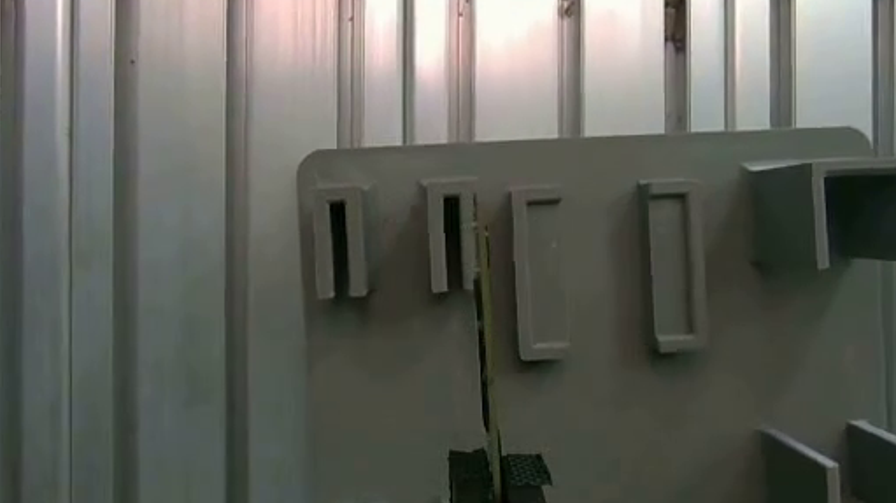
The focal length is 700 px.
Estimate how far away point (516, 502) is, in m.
0.135
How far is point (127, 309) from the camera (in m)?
0.247
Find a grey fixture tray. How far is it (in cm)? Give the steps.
Pixel: (688, 300)
Edge pixels: (309, 371), (882, 348)
Size in the image = sqrt((882 - 309)^2 + (371 - 348)^2) = 573 px
Physical size ≈ 20.6 cm
Distance from the camera = focal length * physical size / size in the image = 700 * 20.6 / 573 = 25.2 cm
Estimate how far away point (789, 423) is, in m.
0.248
